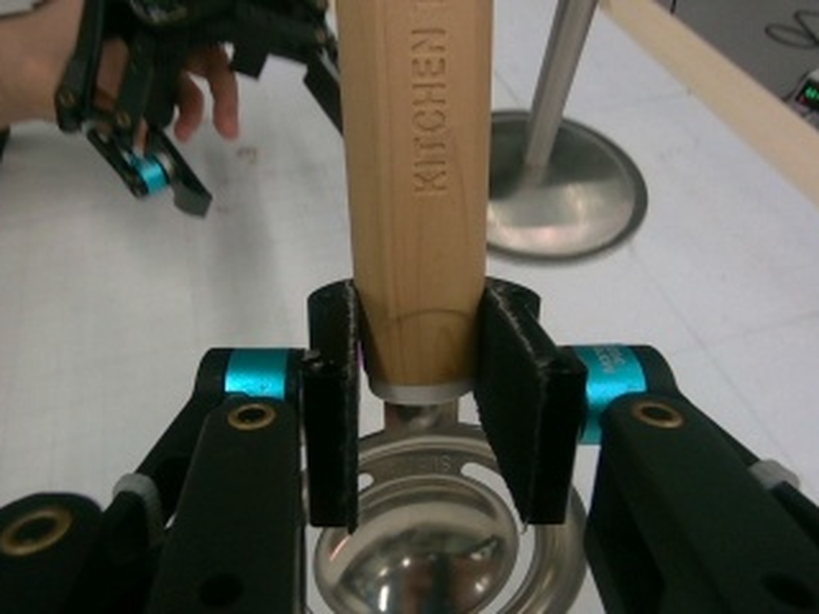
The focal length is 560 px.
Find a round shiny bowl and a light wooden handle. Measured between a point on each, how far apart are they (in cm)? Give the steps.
Round shiny bowl: at (438, 556), depth ~ 9.8 cm
Light wooden handle: at (415, 55), depth ~ 8.0 cm
Gap in the image plane ~ 8.1 cm
Depth gap = 9.8 - 8.0 = 1.8 cm
Distance = sqrt(gap in the image plane**2 + depth gap**2) = sqrt(8.1**2 + 1.8**2) = 8.3 cm
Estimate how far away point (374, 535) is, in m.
0.098
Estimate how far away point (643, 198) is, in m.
0.347
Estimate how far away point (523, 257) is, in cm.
31.9
